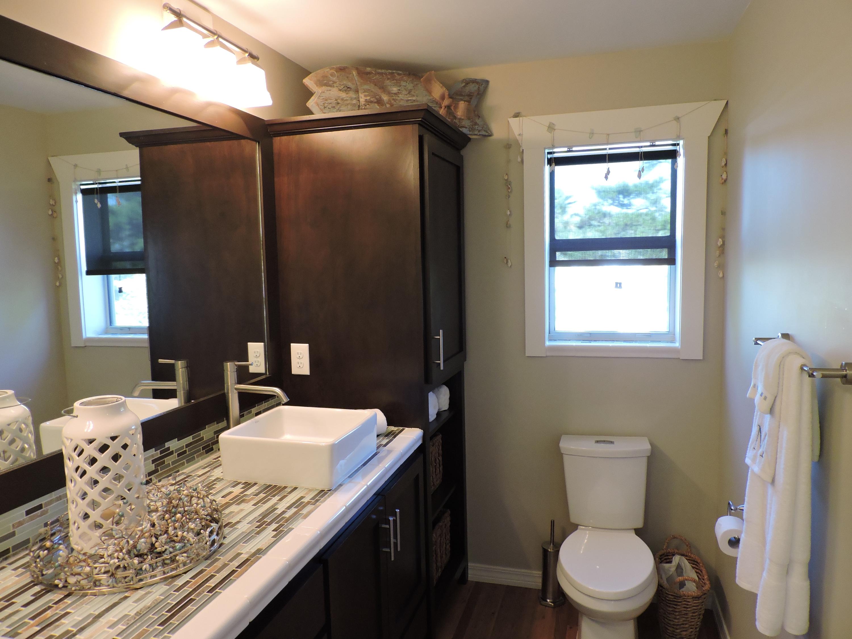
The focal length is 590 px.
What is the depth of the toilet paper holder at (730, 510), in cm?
197.0
